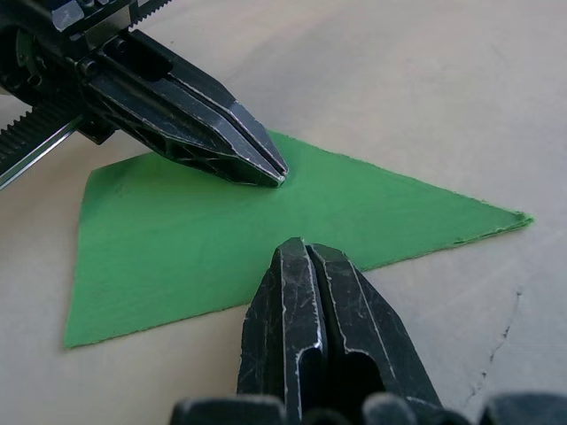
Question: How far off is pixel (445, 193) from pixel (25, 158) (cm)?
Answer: Around 13.0 centimetres

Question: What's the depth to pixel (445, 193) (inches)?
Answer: Around 4.1 inches

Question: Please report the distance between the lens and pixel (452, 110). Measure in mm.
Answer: Around 120 millimetres

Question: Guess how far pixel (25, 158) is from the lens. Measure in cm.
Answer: Around 10.7 centimetres

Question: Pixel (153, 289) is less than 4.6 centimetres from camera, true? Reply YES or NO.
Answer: NO

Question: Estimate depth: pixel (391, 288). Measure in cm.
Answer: Around 9.5 centimetres

